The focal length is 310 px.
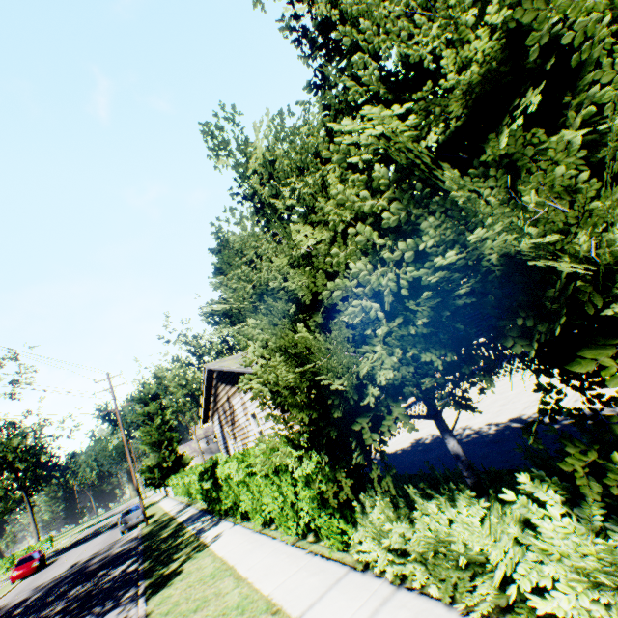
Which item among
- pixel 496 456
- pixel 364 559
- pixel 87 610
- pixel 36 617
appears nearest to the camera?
pixel 364 559

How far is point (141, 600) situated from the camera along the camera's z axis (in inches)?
327

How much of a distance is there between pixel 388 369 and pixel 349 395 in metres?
0.63

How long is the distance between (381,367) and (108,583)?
15.6m

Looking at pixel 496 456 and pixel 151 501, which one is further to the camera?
pixel 151 501

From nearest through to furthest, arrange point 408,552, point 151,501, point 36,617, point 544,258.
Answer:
1. point 544,258
2. point 408,552
3. point 36,617
4. point 151,501

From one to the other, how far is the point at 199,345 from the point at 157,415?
1142 cm

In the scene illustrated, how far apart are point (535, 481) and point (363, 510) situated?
3.25 metres

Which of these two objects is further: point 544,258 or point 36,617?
point 36,617

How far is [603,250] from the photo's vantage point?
1.69 m

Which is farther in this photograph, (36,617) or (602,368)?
(36,617)

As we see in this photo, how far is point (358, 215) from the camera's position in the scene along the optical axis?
3.70 m

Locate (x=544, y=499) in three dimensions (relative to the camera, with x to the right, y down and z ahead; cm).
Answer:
(214, 174, 281)

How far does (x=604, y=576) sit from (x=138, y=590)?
12419 mm

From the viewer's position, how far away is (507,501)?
350 cm

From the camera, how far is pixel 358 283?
4102 mm

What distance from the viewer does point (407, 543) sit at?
4.03m

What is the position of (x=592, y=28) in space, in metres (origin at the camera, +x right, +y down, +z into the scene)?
(1.30, -1.29, 1.42)

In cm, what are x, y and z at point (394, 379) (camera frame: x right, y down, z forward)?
(90, 74, 327)

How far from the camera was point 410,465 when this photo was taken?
8.99 m

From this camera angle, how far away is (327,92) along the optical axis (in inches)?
140

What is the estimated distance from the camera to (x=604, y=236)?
66.9 inches

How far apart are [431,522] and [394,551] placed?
1.15 m
